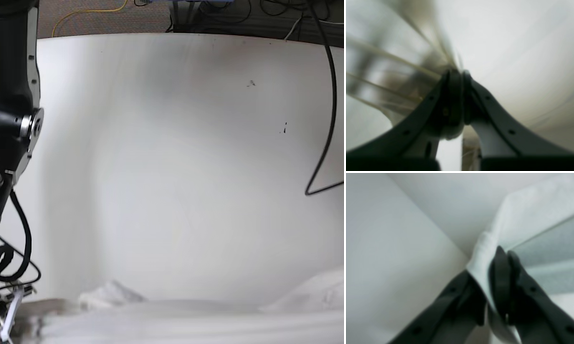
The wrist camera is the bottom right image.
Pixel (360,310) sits 468 mm from the camera.
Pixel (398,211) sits 610 mm from the camera.
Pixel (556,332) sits 54 mm from the camera.
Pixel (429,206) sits 652 mm from the camera.
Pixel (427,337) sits 61 mm from the camera.
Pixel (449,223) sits 677 mm from the camera.
